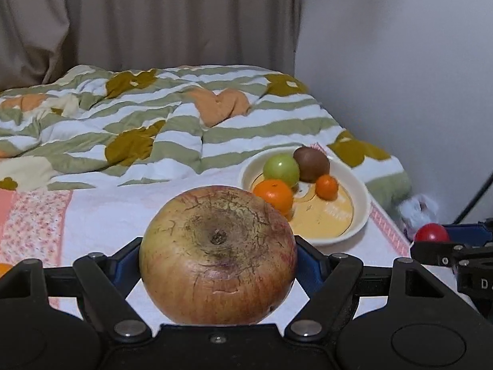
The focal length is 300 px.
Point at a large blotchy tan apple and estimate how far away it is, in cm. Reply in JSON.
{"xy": [218, 254], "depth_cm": 10.9}
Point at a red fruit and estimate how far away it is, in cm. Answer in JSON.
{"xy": [431, 232], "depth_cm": 18.9}
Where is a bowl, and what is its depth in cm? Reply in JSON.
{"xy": [322, 223], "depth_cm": 40.6}
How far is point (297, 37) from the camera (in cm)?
136.2
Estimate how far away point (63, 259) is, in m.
0.344
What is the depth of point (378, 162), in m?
0.664
